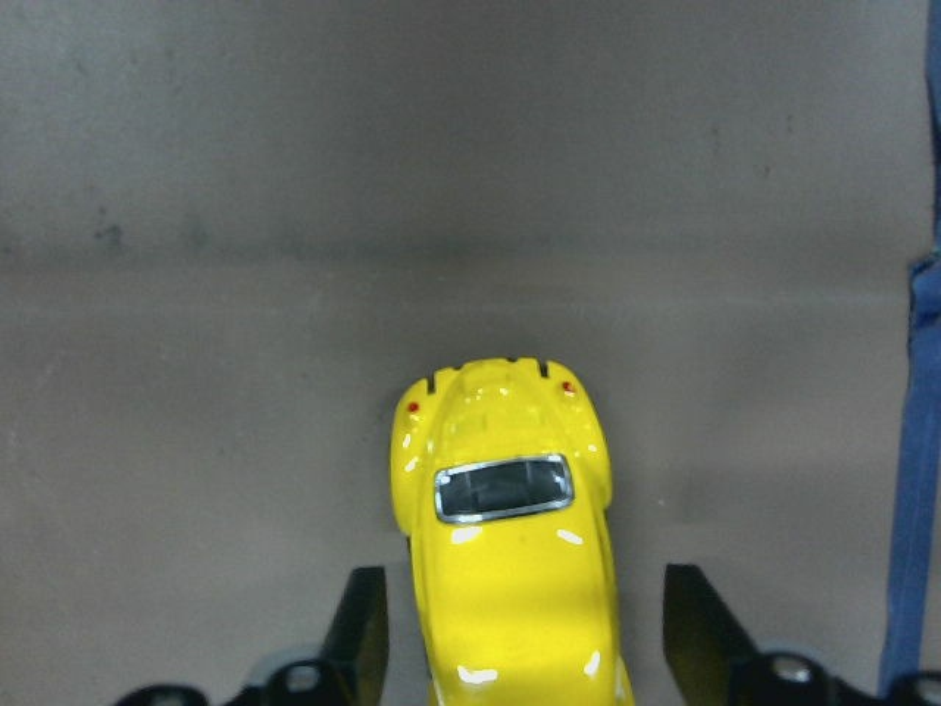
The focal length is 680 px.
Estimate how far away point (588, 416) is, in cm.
13.7
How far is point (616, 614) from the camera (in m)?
0.132
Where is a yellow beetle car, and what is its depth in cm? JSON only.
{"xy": [502, 466], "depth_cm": 12.9}
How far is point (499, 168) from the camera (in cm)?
15.1
